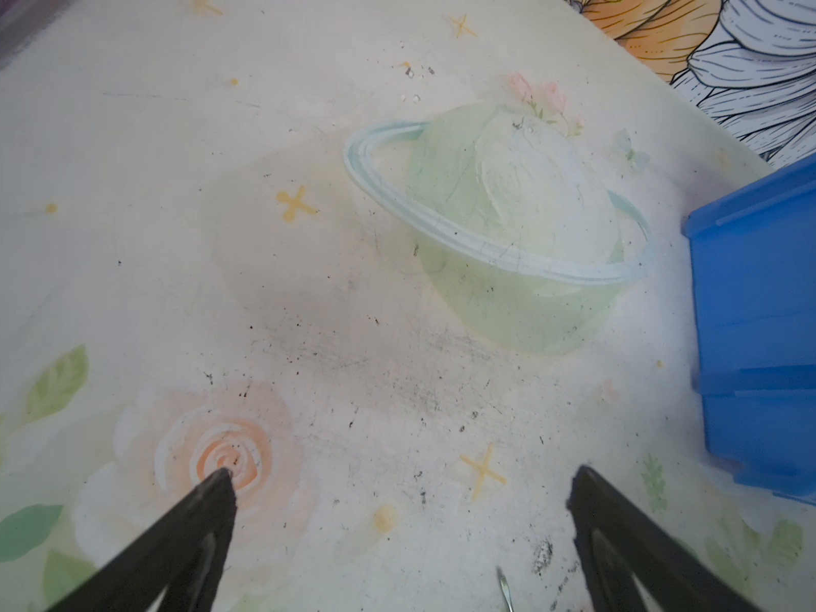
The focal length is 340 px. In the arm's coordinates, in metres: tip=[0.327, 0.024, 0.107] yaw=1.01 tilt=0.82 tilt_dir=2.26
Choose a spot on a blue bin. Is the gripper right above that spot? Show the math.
Blue bin: pixel (799, 245)
Where the gripper would land: (343, 455)
Error right in the picture: about 0.300 m
Error up in the picture: about 0.121 m
Picture right, in the arm's axes = (cos(yaw), sin(yaw)) = (cos(1.01), sin(1.01)) = (0.532, 0.847)
Picture up, in the arm's axes = (-sin(yaw), cos(yaw)) = (-0.847, 0.532)
Move = error right * picture right + error up * picture up = 0.300 * (0.532, 0.847) + 0.121 * (-0.847, 0.532) = (0.057, 0.318) m
Goal = tip + move = (0.327, 0.024) + (0.057, 0.318) = (0.384, 0.342) m
Distance to move = sqrt(0.057^2 + 0.318^2) = 0.323 m
Lined up (within 0.02 m)? 0.323 >= 0.02, so no
